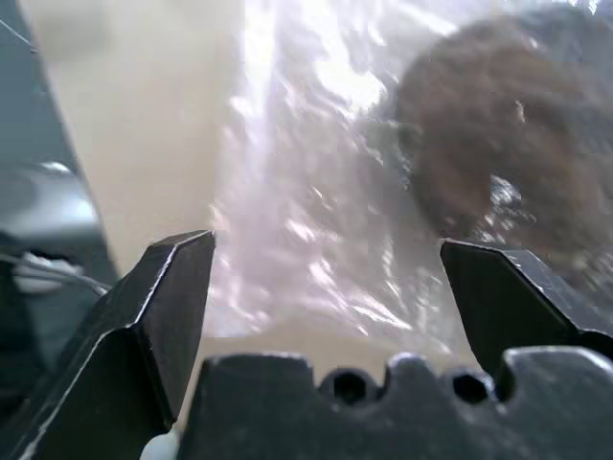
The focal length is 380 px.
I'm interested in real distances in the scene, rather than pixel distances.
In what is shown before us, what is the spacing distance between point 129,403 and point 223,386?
2.2 centimetres

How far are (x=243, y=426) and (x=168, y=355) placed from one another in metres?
0.028

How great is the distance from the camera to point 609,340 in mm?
57

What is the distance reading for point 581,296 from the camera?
0.214ft

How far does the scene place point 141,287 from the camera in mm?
65

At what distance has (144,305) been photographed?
0.061 metres

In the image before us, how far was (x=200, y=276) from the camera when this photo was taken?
0.090 metres

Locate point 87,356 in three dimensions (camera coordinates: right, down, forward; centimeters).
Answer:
(-3.0, 1.8, 5.3)

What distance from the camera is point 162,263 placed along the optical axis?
71mm

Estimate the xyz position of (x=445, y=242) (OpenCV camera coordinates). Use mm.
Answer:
(38, 3, 99)

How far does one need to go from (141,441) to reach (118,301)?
24 millimetres

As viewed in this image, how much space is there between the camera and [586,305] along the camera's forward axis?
0.063 metres

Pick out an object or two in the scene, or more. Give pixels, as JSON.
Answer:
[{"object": "cap", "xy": [498, 143]}]

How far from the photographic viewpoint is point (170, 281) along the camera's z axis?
0.230ft

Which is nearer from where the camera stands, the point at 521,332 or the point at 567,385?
the point at 567,385

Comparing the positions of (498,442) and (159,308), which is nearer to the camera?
(498,442)

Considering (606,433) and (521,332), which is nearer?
(606,433)
